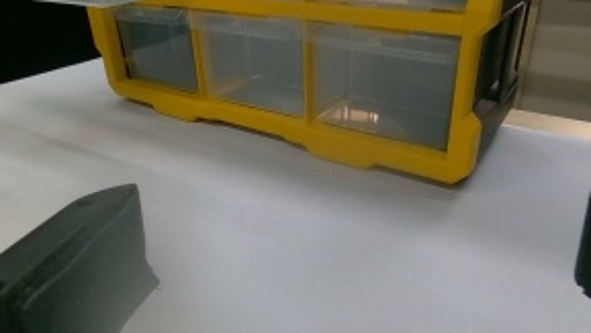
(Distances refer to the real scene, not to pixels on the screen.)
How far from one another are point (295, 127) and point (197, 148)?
8.9cm

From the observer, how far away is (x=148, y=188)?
332 mm

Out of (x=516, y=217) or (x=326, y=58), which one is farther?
(x=326, y=58)

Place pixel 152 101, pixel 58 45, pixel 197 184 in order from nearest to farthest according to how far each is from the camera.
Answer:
pixel 197 184 → pixel 152 101 → pixel 58 45

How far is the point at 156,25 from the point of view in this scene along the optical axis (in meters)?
0.43

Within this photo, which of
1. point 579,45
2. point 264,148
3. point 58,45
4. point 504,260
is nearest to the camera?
point 504,260

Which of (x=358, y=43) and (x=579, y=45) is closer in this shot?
(x=358, y=43)

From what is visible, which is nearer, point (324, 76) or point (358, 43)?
point (358, 43)

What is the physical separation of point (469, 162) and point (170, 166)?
227mm

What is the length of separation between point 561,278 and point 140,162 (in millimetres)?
311

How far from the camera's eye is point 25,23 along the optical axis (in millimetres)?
980

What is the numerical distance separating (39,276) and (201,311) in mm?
172

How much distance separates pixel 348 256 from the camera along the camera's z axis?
0.26 meters

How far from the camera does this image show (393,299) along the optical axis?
22.4cm

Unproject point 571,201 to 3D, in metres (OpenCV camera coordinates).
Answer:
(0.190, 0.024, 0.293)

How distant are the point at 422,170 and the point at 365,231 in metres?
0.07

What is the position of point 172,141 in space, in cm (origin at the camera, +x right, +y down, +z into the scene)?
(-10.9, -2.2, 40.2)

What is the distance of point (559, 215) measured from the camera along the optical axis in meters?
0.28

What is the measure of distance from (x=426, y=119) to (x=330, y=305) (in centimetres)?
15.7

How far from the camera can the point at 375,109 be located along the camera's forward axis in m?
0.33

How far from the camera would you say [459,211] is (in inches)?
11.41

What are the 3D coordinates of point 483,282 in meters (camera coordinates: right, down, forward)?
(0.100, 0.062, 0.230)

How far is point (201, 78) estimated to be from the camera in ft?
1.37
